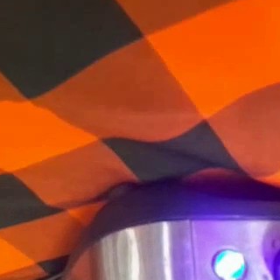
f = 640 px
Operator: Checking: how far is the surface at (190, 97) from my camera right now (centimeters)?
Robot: That's 21.2 cm.
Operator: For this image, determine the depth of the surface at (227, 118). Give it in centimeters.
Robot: That's 22.2 cm.
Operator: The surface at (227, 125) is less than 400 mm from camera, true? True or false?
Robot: True.
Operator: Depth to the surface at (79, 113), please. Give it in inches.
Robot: I'd estimate 8.5 in.
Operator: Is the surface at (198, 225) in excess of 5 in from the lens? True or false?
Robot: True.
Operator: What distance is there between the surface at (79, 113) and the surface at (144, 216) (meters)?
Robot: Roughly 0.048 m in a straight line.
